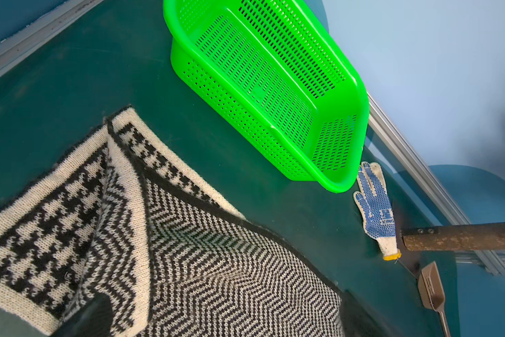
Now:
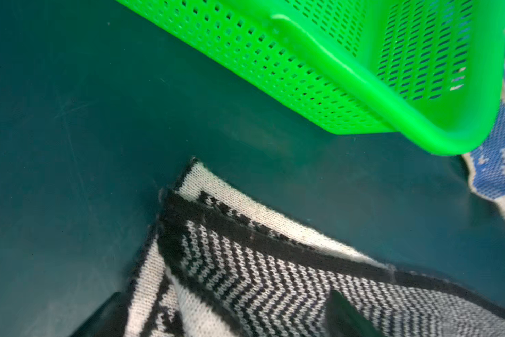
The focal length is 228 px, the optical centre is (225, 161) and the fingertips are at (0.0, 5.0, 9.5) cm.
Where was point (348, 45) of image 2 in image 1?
[301, 136]
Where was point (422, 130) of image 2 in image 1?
[323, 179]
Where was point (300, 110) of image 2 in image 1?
[275, 164]
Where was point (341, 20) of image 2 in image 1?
[298, 124]
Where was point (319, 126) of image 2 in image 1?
[283, 174]
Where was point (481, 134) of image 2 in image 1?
[347, 186]
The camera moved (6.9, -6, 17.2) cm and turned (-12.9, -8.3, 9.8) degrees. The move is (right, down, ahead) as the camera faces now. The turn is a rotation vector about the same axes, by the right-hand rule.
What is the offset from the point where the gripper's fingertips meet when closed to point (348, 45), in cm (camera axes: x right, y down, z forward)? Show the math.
In image 1: (301, 136)
Lens distortion: small, but non-square pixels can throw off triangulation
Depth ≈ 24.0 cm
Right of the camera ≈ 12.9 cm
Down from the camera ≈ -11.5 cm
Offset = (right, down, depth) - fingertips = (12.9, -11.5, 24.0) - (0.0, 5.0, 9.5) = (12.9, -16.5, 14.5) cm
Is that point where the fingertips would close? no
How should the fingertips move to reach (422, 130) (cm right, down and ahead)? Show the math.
In image 1: (323, 179)
Lens distortion: small, but non-square pixels can throw off triangulation
Depth ≈ 14.1 cm
Right of the camera = (x - centre x) · depth / focal length = (422 - 225) · 14.1 / 228 = 12.2 cm
Down from the camera = (y - centre y) · depth / focal length = (130 - 161) · 14.1 / 228 = -1.9 cm
Offset = (right, down, depth) - fingertips = (12.2, -1.9, 14.1) - (0.0, 5.0, 9.5) = (12.2, -6.9, 4.6) cm
Is that point where the fingertips would close? no
